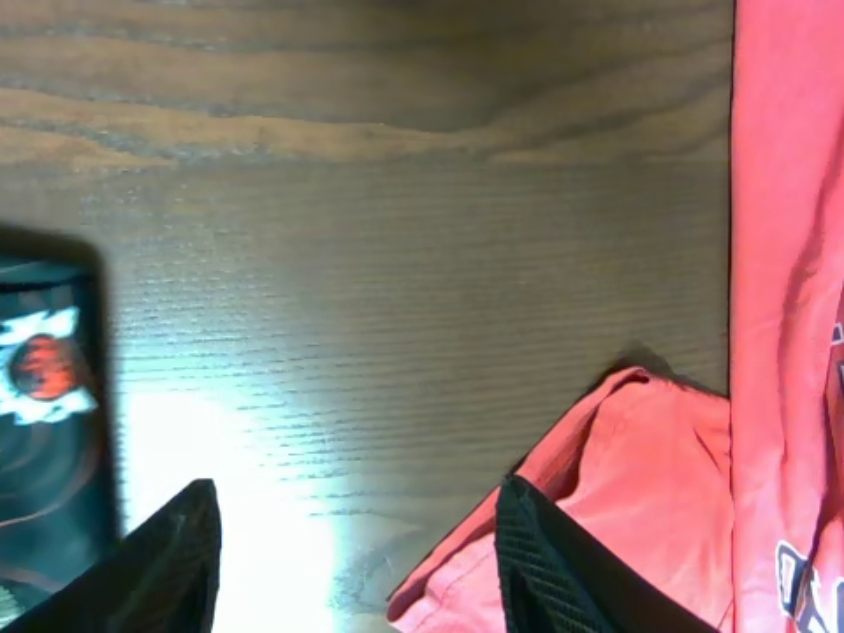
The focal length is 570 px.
### Before grasping the cloth near x=628, y=463, should you move the gripper right?
Yep

### Estimate how much forward motion is left before the fingertips come level with the cloth near x=628, y=463. Report lengths in cm.
Around 16.2 centimetres

